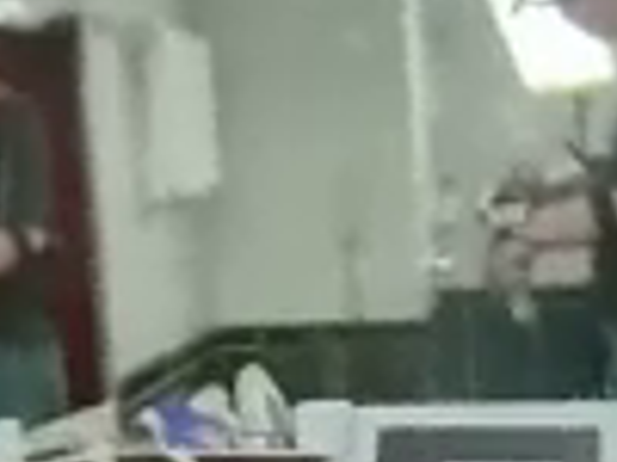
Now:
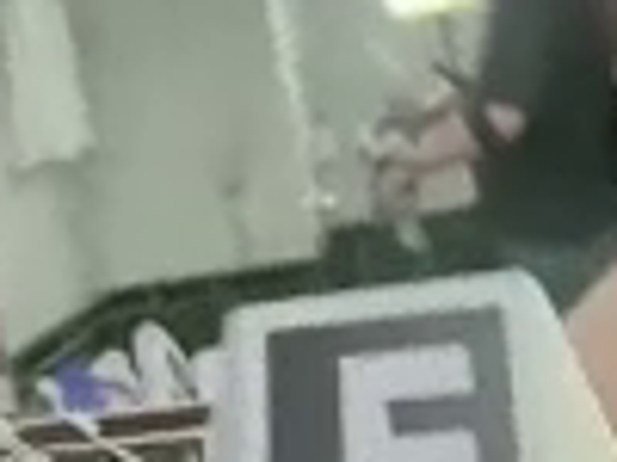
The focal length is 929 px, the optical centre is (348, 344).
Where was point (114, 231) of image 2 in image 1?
[231, 270]
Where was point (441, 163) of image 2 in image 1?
[560, 241]
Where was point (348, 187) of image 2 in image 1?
[465, 253]
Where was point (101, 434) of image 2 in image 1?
out of view
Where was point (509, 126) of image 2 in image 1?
out of view
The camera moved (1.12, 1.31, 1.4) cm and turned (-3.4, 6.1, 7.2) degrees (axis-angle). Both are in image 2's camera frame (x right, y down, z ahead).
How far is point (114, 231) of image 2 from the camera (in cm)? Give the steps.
In image 1: (231, 270)
Lens distortion: small
Corrected for the turn = (231, 270) rotated by (3.4, -6.1, -7.2) degrees = (116, 234)
Disparity in y = 234 - 231 = 3 px, too small to triangulate
Depth by eye: about 245.6 cm
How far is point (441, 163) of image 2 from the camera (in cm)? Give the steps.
In image 1: (560, 241)
Lens distortion: small
Corrected for the turn = (560, 241) rotated by (3.4, -6.1, -7.2) degrees = (442, 168)
Disparity in y = 168 - 163 = 5 px, too small to triangulate
Depth by eye: about 223.1 cm
